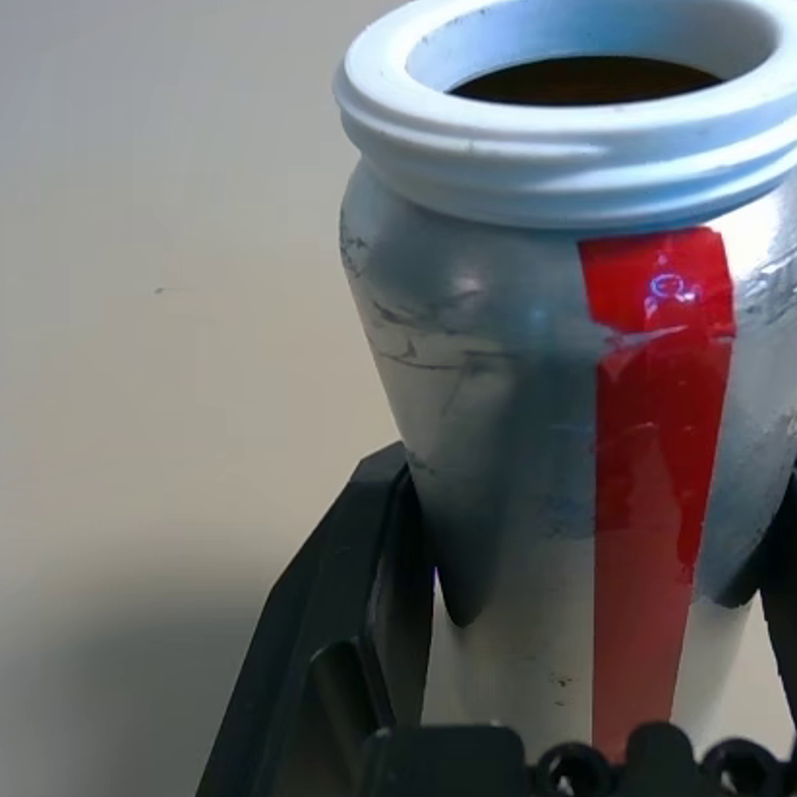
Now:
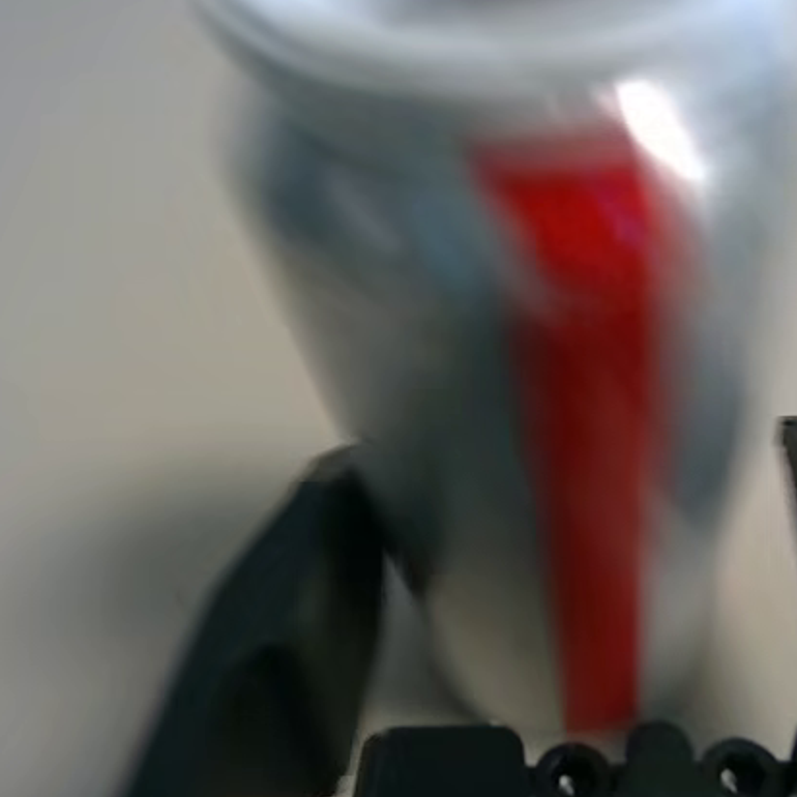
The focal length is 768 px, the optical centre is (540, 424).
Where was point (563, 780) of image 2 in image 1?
on the gripper
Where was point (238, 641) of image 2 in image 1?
on the gripper
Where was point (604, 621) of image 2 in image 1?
on the gripper
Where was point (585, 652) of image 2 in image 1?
on the gripper
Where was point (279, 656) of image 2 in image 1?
on the gripper
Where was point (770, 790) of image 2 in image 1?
on the gripper
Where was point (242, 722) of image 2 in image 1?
on the gripper
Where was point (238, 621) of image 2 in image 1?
on the gripper
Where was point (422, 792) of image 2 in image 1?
on the gripper
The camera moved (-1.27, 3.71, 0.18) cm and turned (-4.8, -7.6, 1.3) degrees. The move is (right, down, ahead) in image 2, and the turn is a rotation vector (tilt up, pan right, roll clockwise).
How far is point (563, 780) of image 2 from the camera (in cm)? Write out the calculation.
Match in image 1: it moves with the camera, so can't triangulate
Depth ≈ 6.2 cm
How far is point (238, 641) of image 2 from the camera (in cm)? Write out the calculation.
Match in image 1: it moves with the camera, so can't triangulate
Depth ≈ 7.3 cm
